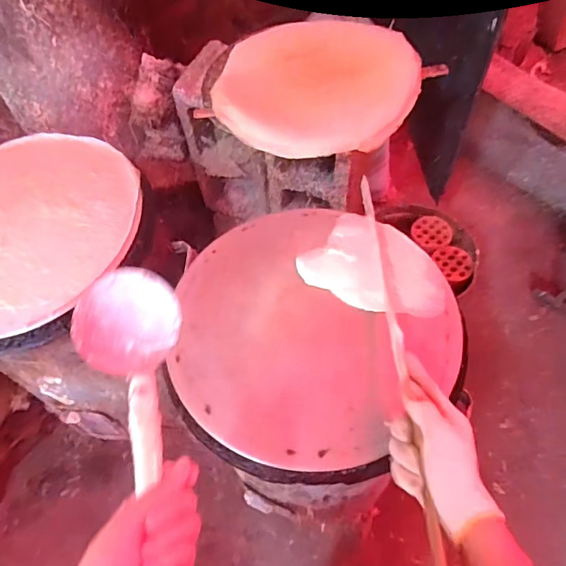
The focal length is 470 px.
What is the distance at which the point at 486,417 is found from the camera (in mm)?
1454

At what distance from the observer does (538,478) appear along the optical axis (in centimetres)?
130.0

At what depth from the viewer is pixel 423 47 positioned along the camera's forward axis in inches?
50.44

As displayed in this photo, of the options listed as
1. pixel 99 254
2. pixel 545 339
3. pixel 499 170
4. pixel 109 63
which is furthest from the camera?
pixel 499 170

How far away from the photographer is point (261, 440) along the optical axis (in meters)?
0.530

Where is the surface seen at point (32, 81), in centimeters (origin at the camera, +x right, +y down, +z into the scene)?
(-53.3, -42.9, 100.0)

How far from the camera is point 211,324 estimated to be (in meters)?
0.606

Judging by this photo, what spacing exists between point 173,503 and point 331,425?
0.771ft

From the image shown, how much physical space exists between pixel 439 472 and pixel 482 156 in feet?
5.322

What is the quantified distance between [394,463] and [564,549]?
1044 mm

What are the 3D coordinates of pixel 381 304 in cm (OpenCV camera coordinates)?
(12.2, 2.7, 58.3)

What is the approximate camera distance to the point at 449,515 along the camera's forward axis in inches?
15.91

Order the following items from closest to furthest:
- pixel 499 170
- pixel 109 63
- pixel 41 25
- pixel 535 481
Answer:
pixel 41 25 → pixel 109 63 → pixel 535 481 → pixel 499 170

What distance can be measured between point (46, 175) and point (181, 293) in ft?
1.038

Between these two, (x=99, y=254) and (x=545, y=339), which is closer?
(x=99, y=254)

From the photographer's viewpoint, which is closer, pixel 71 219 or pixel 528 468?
pixel 71 219

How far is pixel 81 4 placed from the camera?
935mm

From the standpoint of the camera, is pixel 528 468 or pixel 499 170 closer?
pixel 528 468

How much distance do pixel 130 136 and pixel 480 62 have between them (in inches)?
32.44

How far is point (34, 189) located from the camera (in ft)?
2.407

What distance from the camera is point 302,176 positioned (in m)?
1.031

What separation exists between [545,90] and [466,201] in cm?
45.5

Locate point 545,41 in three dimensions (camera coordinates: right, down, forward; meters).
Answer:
(1.324, -1.218, 2.367)
